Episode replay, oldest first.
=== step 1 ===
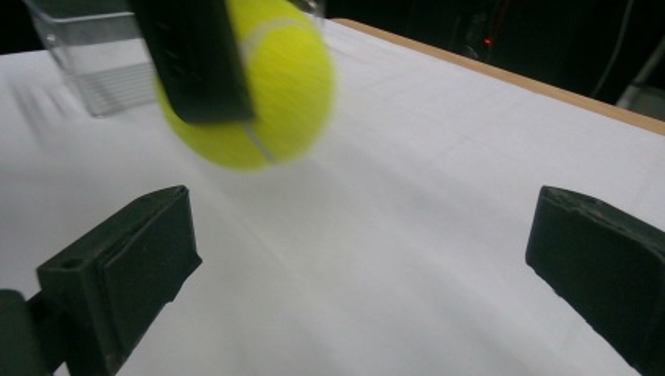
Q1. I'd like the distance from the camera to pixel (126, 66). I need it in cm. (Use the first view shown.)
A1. 26.6 cm

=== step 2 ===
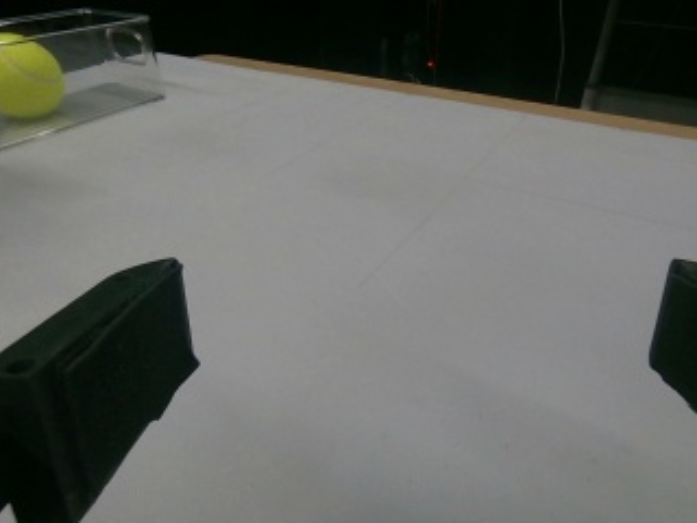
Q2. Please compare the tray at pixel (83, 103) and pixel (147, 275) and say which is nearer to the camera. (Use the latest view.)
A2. pixel (147, 275)

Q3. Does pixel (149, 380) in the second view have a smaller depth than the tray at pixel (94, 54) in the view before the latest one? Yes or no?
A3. yes

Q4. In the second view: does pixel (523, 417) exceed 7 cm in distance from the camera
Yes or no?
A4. yes

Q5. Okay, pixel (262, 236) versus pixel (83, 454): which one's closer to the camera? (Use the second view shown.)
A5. pixel (83, 454)

